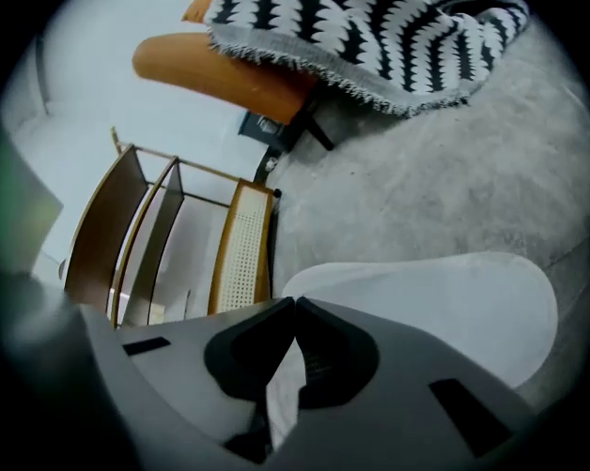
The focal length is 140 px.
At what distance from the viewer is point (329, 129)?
0.396 meters

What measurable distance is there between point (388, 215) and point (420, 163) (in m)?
0.090

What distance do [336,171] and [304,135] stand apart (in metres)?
0.417

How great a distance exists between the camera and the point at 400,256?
0.154 meters

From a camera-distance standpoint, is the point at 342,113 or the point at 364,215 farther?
the point at 342,113

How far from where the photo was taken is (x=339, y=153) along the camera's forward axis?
0.320m

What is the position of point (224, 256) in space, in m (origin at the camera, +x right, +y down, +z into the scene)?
(-0.205, 0.062, 0.391)

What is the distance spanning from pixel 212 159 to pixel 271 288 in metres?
0.934

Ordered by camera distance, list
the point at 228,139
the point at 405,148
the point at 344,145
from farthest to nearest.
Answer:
the point at 228,139 → the point at 344,145 → the point at 405,148

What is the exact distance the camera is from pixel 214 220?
0.700 meters

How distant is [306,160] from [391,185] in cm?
36.7

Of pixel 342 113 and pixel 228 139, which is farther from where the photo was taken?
pixel 228 139

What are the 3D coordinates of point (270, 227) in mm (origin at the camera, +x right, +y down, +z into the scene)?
(-105, -34, 599)

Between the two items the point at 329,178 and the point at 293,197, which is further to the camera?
the point at 293,197

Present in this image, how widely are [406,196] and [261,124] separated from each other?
2.269 ft

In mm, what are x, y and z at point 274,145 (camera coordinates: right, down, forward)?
(-106, -460, 658)

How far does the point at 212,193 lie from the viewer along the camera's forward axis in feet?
2.452

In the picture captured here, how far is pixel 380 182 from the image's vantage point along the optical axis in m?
0.203

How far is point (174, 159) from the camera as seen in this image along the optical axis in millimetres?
382

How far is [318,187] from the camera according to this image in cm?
36.4

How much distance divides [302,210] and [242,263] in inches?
9.32

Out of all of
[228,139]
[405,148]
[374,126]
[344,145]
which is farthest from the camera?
[228,139]

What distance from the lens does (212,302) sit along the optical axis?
0.334 meters
